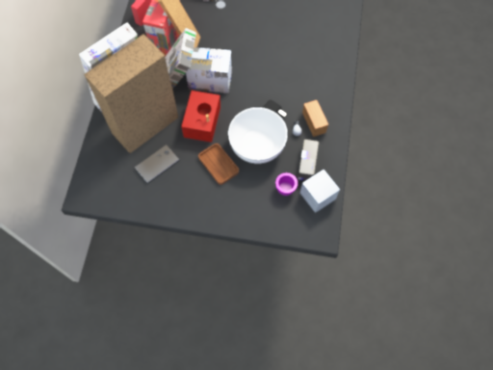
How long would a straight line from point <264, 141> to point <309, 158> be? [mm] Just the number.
115
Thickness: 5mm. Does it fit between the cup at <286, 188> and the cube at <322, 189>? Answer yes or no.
Yes
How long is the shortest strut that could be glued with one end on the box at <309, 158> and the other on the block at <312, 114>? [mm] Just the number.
29
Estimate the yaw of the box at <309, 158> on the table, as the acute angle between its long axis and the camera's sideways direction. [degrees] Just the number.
80
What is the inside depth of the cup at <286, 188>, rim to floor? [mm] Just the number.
27
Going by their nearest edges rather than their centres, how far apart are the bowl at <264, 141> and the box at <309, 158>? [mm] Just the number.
40
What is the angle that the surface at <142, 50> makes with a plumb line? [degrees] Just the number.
90
